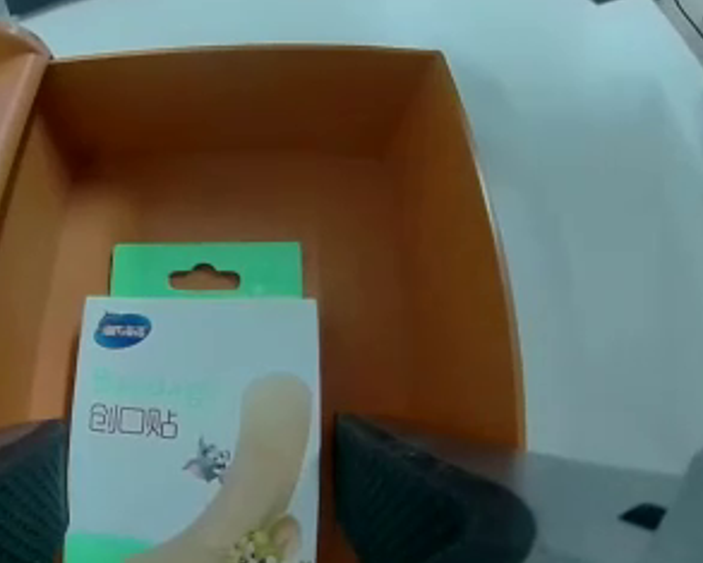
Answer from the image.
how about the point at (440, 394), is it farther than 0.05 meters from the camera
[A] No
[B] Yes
B
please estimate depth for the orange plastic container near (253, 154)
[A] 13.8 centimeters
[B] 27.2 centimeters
A
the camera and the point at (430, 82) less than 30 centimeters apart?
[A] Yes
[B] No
A
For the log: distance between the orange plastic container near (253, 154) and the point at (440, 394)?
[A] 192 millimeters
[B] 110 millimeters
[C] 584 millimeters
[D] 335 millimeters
B
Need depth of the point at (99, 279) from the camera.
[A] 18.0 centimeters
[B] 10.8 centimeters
B
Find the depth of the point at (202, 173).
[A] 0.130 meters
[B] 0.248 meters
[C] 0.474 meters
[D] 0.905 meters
A
